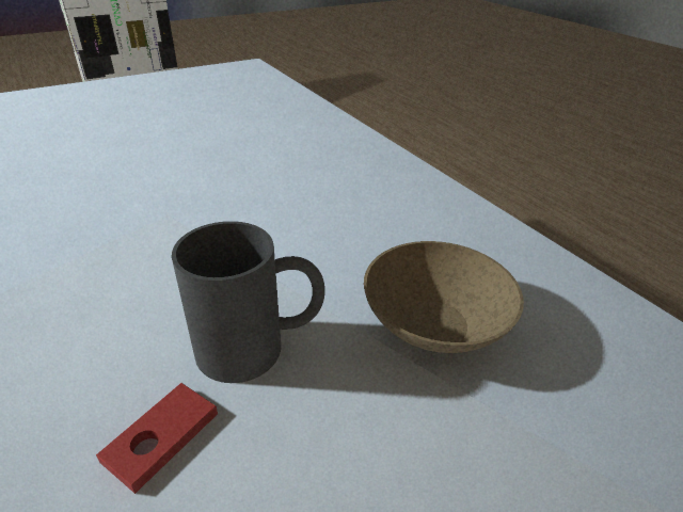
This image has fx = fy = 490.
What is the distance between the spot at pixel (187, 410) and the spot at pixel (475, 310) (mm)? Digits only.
250
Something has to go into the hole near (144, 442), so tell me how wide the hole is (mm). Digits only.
18
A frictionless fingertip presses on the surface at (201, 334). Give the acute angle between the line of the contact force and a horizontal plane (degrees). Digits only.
0
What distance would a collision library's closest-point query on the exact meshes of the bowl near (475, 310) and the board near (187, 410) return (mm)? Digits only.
135
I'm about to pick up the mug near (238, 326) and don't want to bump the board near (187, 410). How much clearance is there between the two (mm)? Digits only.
19
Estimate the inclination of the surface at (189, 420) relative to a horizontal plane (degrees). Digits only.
1
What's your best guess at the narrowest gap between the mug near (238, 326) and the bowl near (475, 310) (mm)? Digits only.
34
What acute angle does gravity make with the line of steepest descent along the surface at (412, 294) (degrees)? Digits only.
50
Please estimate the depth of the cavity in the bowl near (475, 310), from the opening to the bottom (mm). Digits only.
42
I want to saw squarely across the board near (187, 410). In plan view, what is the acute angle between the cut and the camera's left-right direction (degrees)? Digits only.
33
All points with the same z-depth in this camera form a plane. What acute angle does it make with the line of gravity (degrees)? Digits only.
37
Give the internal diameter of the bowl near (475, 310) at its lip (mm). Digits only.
124
